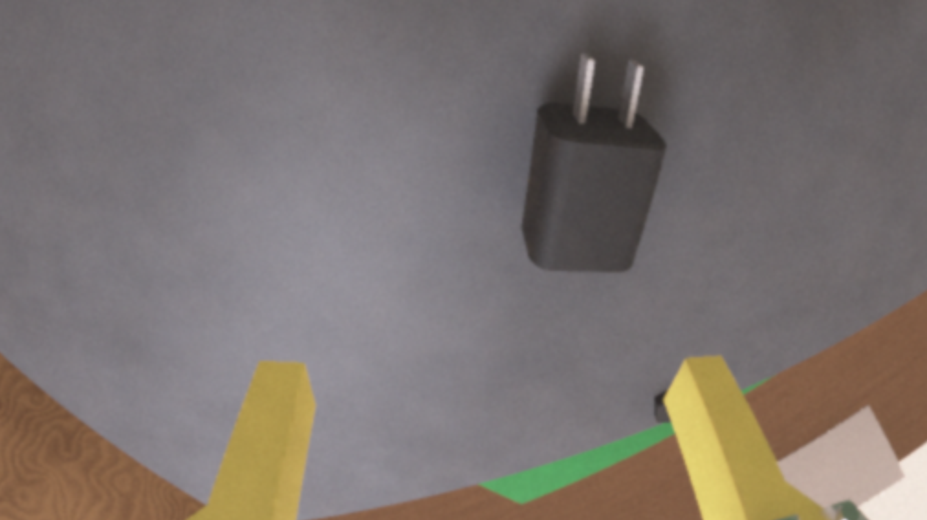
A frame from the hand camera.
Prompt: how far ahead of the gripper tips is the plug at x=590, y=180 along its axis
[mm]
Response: 42 millimeters in the pointing direction.

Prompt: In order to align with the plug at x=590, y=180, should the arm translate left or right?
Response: Right for the plug at x=590, y=180.

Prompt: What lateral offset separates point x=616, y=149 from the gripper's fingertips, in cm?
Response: Something like 2.9 centimeters right.

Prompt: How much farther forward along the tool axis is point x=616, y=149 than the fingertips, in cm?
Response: 4.2 centimeters or so.

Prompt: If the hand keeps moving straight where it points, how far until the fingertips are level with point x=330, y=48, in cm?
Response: It's 6.9 centimeters.

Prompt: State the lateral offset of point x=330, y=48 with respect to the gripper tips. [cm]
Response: Probably 4.0 centimeters left.

